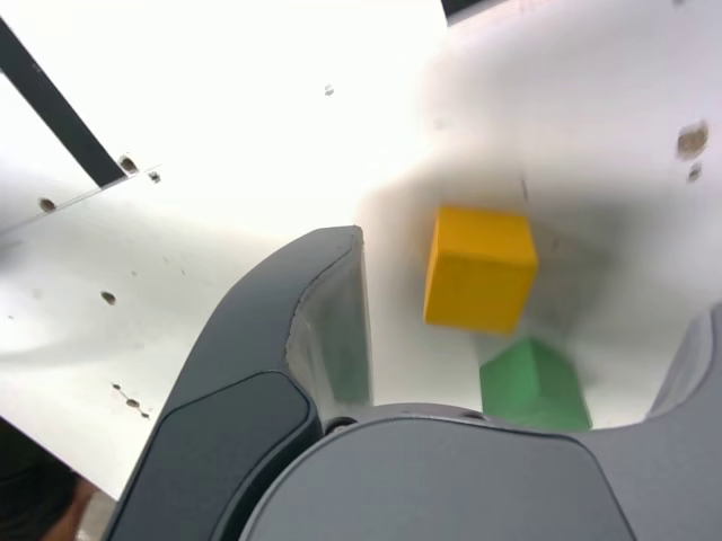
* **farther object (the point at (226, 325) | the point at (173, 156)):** The point at (173, 156).
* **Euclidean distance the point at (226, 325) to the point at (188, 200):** 6.3 in.
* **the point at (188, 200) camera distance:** 8.9 in.
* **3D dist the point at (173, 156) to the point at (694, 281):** 10.2 in.
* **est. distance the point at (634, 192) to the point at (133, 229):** 9.9 in.
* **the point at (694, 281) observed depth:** 8.3 in.
